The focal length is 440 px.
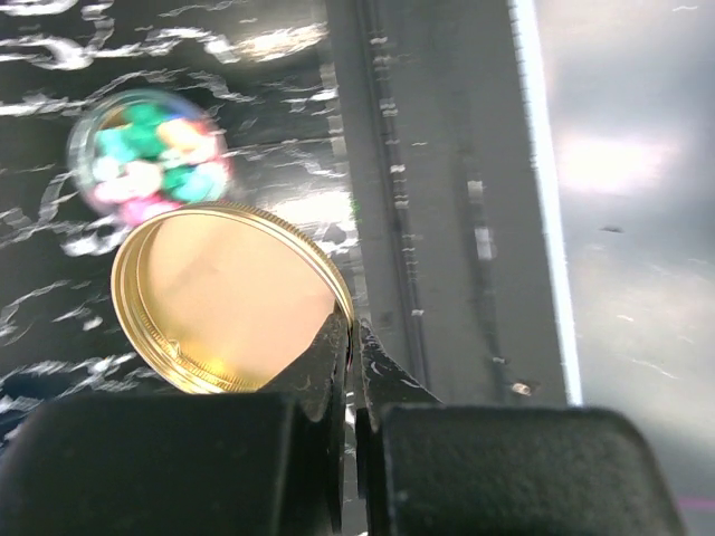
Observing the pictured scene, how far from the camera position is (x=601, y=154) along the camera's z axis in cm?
36.6

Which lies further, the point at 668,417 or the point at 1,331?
the point at 668,417

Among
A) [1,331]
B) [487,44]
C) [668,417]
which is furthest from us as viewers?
[668,417]

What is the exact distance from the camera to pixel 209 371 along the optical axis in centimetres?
17.1

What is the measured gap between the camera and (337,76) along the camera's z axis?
13.16 inches

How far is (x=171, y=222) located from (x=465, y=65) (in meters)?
0.296

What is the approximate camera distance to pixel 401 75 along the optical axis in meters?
0.339

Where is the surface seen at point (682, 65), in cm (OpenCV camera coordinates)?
(28.2, -18.1, 37.7)

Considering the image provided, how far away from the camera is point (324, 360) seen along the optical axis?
0.100 m

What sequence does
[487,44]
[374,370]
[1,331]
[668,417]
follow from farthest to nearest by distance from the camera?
[668,417]
[487,44]
[1,331]
[374,370]

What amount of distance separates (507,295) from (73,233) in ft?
1.084

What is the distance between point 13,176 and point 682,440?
57.7 cm

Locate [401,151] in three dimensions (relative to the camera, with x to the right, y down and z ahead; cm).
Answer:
(3.3, -9.5, 34.1)

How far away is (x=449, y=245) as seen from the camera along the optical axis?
1.139 feet

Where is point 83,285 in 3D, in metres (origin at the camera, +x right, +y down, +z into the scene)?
(-0.196, 0.009, 0.307)

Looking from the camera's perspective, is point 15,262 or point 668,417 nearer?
point 15,262

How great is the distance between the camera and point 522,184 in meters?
0.354

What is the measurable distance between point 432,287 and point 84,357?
0.262 m

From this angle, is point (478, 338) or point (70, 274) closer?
point (70, 274)

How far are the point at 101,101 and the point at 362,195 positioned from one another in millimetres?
200

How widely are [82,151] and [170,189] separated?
5.5 centimetres

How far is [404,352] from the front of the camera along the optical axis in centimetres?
34.7

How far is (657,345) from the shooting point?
0.378 metres
